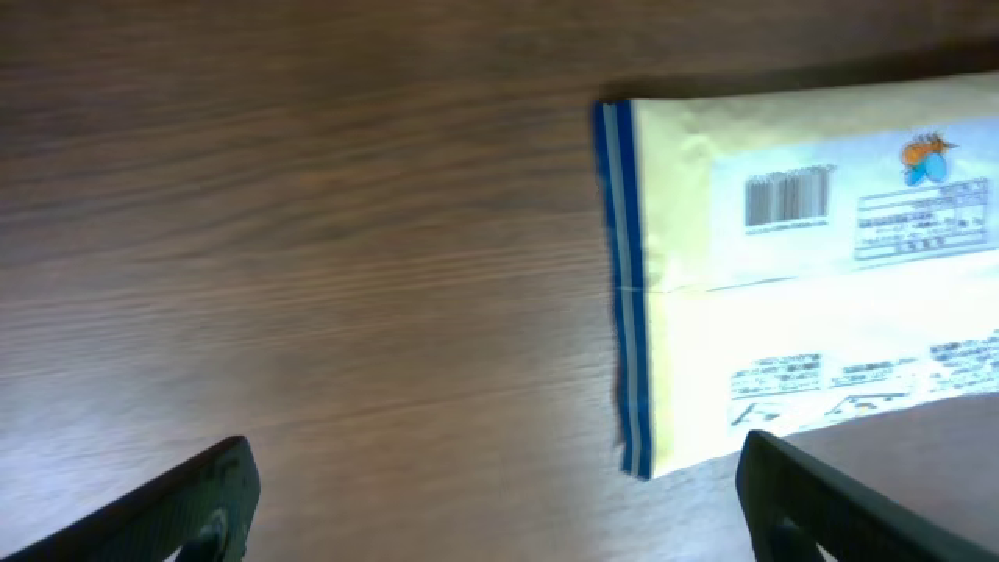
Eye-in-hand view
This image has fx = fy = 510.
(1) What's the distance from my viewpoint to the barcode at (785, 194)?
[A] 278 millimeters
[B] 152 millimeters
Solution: B
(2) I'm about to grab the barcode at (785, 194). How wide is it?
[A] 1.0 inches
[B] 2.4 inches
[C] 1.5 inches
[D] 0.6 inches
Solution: D
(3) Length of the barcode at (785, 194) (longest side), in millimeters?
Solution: 26 millimeters.
